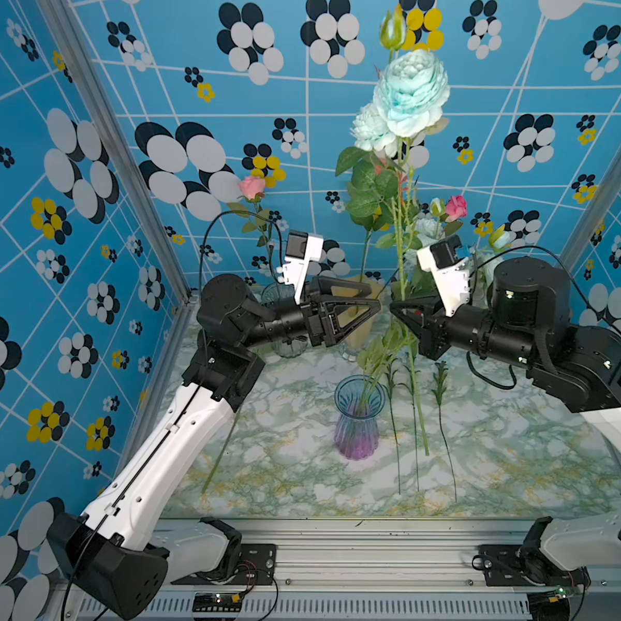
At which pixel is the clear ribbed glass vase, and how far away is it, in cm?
(282, 293), 97.1 cm
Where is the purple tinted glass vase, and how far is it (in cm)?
(359, 399), 77.9 cm
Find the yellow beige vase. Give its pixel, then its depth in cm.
(360, 339), 96.0 cm
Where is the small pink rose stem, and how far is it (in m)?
(456, 207), 0.788 m
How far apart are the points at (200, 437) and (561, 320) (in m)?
0.43
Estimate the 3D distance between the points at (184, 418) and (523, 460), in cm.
77.7
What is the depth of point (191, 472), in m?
0.87
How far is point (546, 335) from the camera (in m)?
0.39
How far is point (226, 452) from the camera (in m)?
0.90
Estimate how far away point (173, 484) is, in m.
0.44
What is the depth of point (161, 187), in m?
0.98
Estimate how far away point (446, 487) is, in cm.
85.0
